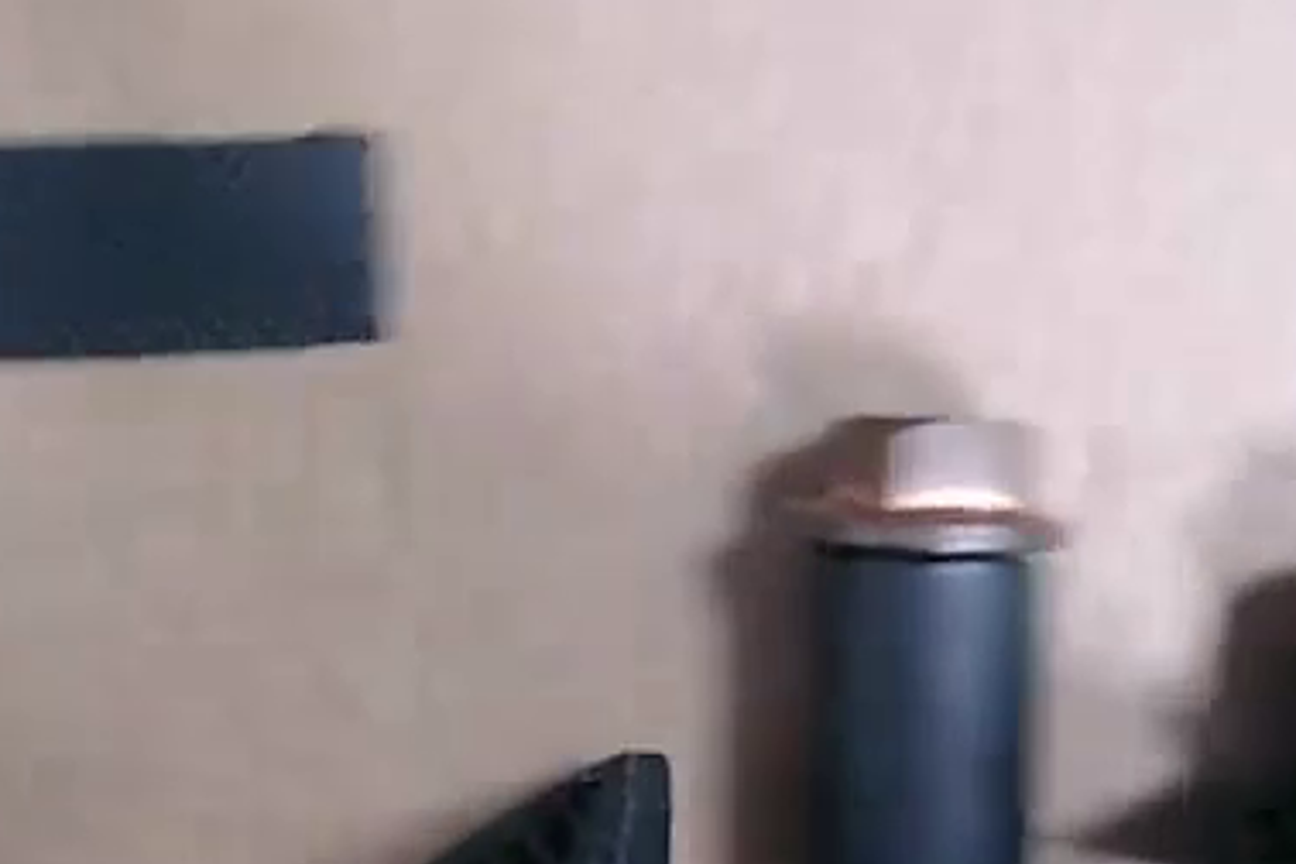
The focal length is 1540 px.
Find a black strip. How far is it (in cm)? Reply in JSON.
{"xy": [84, 241], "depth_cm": 12.8}
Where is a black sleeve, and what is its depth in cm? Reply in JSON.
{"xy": [920, 766], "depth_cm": 11.9}
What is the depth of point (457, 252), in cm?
12.9
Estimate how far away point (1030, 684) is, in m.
0.123
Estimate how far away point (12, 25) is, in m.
0.127
